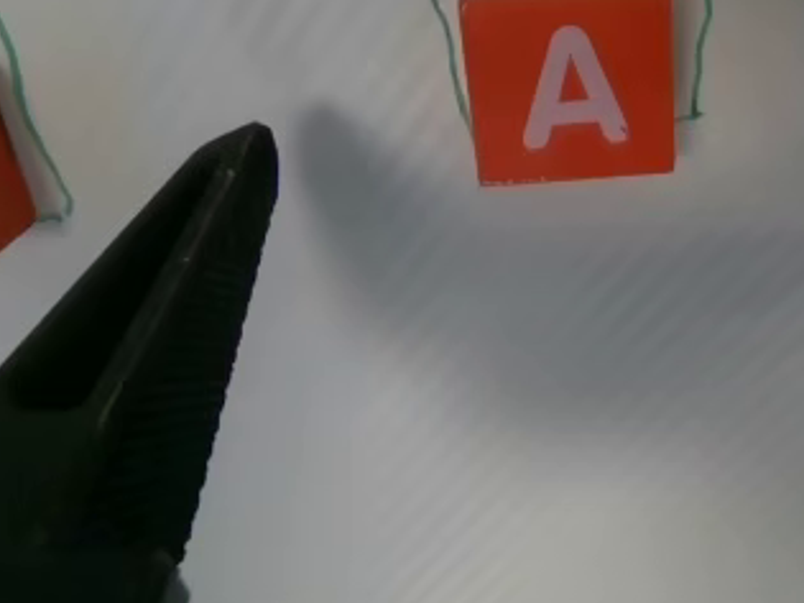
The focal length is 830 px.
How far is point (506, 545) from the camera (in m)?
0.172
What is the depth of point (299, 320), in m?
0.152
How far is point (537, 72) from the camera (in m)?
0.118
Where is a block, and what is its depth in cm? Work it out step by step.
Location: (573, 72)
Opposite edges: (469, 83), (672, 66)
Apparent size = sqrt((672 - 469)^2 + (83 - 66)^2) = 204 px
True size: about 2.9 cm
Distance from the camera = focal length * true size / apparent size = 830 * 2.9 / 204 = 11.8 cm
